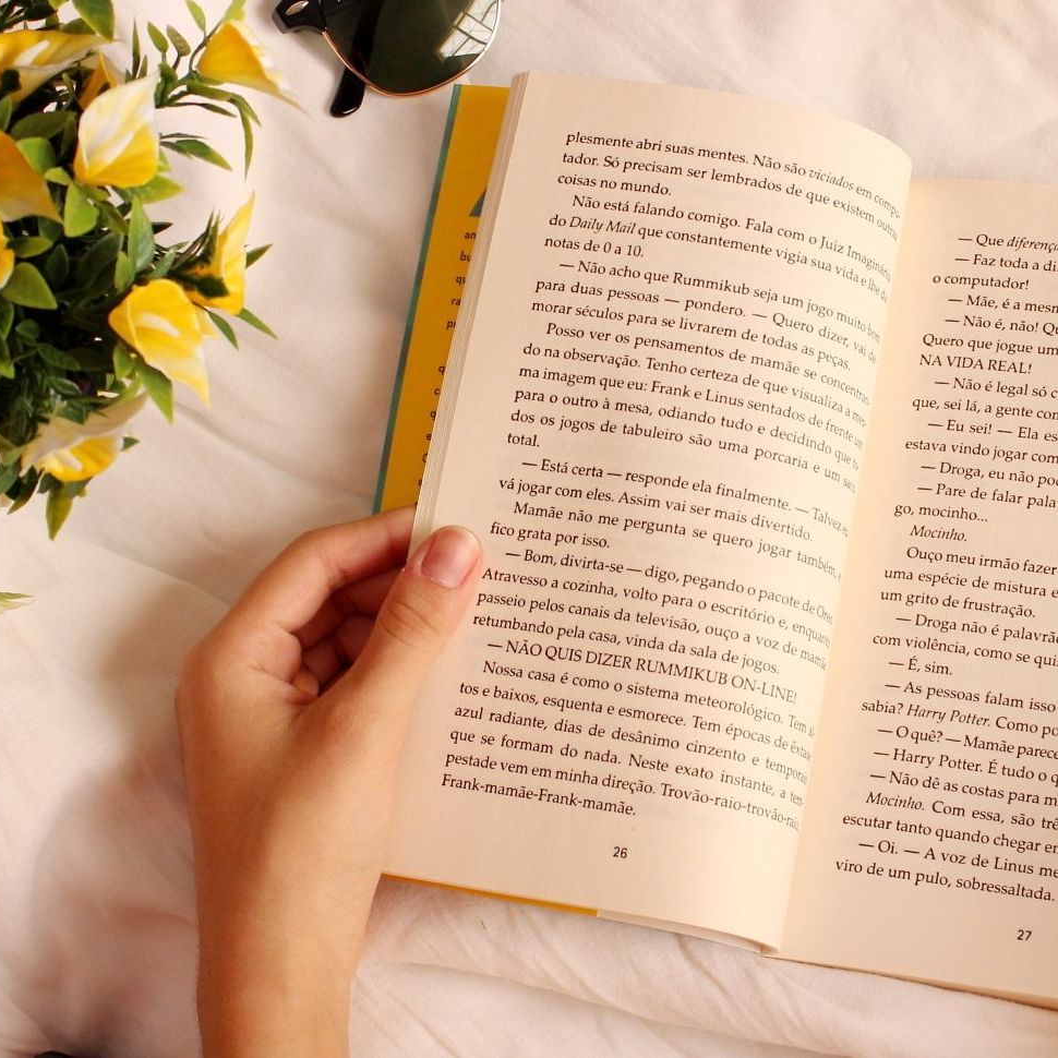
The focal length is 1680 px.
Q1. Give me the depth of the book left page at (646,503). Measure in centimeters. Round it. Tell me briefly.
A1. Looking through the camera, the book left page at (646,503) is about 41 centimeters away.

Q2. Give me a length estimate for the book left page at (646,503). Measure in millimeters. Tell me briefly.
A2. The longest side of the book left page at (646,503) is approximately 201 millimeters.

